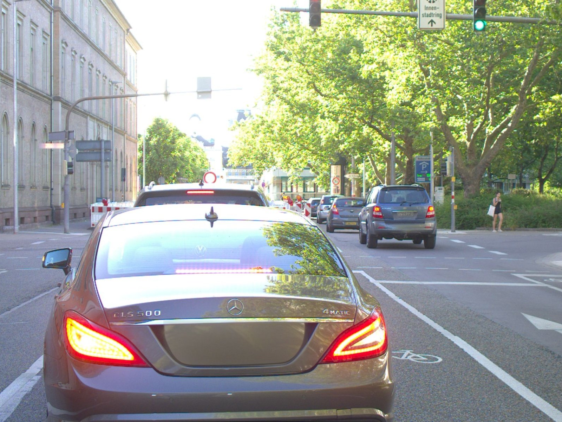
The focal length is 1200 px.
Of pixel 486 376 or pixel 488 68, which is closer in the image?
pixel 486 376

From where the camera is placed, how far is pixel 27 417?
8.21 m

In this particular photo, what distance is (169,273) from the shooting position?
6.49 m

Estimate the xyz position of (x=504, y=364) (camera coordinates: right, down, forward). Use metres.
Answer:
(2.04, 1.39, 11.03)

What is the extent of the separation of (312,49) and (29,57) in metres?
24.8

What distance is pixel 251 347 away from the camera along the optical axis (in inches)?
227

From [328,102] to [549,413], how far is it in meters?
64.4

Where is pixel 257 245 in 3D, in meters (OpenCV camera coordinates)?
(-0.15, 0.22, 7.65)

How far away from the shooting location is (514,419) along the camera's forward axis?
829cm

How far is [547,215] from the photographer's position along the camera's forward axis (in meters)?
48.7

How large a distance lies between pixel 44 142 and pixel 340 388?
48174 millimetres

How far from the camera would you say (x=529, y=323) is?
14607 mm

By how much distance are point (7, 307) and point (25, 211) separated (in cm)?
3151

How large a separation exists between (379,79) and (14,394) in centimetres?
5722

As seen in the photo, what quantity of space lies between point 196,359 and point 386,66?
51.7 m

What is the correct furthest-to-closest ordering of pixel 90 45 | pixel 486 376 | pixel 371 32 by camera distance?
1. pixel 90 45
2. pixel 371 32
3. pixel 486 376

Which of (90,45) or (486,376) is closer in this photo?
(486,376)

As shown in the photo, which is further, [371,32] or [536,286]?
[371,32]

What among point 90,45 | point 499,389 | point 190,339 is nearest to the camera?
point 190,339

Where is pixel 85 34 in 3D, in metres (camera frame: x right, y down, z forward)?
(-10.11, -9.08, 62.13)

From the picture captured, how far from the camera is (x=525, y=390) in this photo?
9476mm

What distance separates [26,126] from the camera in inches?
1749

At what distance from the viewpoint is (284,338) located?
573 cm
